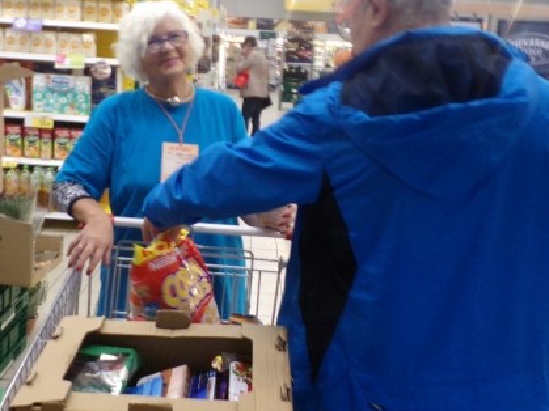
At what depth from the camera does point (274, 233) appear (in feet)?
6.96

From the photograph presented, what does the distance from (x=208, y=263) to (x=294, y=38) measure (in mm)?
21500

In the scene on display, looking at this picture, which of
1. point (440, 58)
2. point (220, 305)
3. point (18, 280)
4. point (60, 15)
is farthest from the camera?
point (60, 15)

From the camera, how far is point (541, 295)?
4.55 feet

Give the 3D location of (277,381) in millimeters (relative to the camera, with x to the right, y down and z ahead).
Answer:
(3, 281, 1262)

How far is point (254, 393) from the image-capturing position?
1.19 meters

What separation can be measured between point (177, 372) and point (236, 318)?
50 centimetres

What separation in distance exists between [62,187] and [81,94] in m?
5.04

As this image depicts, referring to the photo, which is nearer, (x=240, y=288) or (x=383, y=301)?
(x=383, y=301)

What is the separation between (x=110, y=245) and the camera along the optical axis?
1752 millimetres

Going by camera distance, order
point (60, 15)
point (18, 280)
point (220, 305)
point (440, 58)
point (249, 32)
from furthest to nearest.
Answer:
point (249, 32)
point (60, 15)
point (18, 280)
point (220, 305)
point (440, 58)

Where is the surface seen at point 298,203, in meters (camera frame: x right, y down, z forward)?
(0.04, 0.00, 1.41)

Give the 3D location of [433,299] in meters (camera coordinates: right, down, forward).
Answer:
(0.26, 0.16, 1.33)

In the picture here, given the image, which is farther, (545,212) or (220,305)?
(220,305)

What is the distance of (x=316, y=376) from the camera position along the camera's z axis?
4.77 feet

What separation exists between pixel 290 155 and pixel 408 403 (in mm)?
466

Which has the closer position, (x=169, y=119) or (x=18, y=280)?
(x=169, y=119)

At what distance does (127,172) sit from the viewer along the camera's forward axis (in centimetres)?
257

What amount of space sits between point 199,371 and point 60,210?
2.74 ft

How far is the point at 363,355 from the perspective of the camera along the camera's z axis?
137 cm

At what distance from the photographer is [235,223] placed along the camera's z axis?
8.77ft

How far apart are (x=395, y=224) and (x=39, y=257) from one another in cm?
281

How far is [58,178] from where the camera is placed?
2341mm
